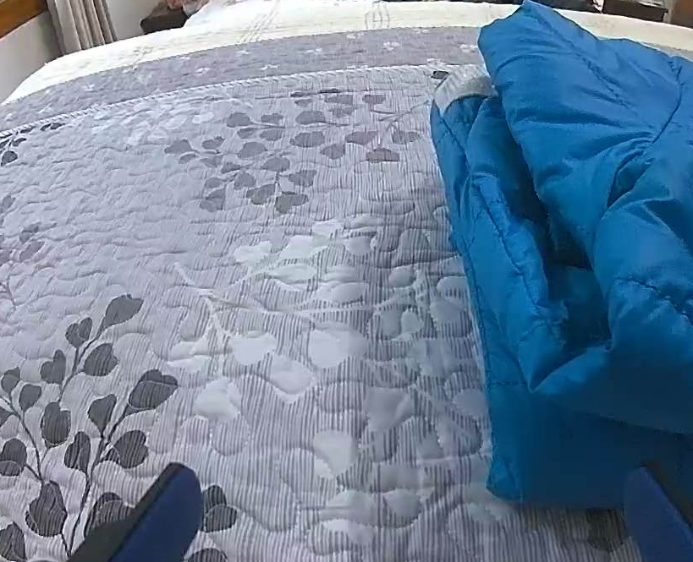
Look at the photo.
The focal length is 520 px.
Which of pixel (437,353) and pixel (455,477) is at the greater distance from the camera? Use a full sentence. Answer: Measured from the camera, the farther of pixel (437,353) and pixel (455,477) is pixel (437,353).
Tell me if pixel (376,148) is farther away than pixel (673,197). Reply YES or NO. Answer: YES.
camera to pixel (290,231) distance pls
[centimetres] Use a full sentence. Answer: The estimated depth of pixel (290,231) from the camera is 33.9 cm.
Between pixel (376,148) and pixel (308,237), what's the distance? [centimetres] Use a full sentence. Answer: The estimated distance from pixel (308,237) to pixel (376,148) is 11.7 cm.
Any idea how far pixel (420,254) is from pixel (290,231)? [centimetres] Use a full sentence. Answer: The distance separating pixel (420,254) and pixel (290,231) is roughly 8.7 cm.
